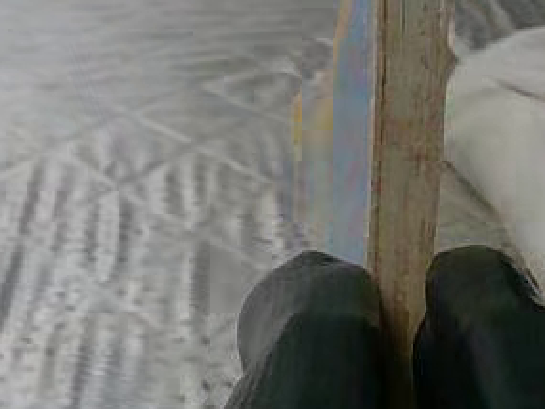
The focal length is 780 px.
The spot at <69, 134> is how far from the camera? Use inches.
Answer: Approximately 30.1 inches.
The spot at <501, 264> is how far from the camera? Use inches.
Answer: Approximately 3.2 inches.
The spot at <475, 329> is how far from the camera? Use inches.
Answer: Approximately 2.8 inches.
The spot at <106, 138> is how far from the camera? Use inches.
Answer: Approximately 29.8 inches.
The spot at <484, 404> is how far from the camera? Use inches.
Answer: Approximately 2.6 inches.
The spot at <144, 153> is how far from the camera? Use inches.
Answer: Approximately 29.0 inches.
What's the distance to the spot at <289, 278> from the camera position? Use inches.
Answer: Maybe 3.5 inches.
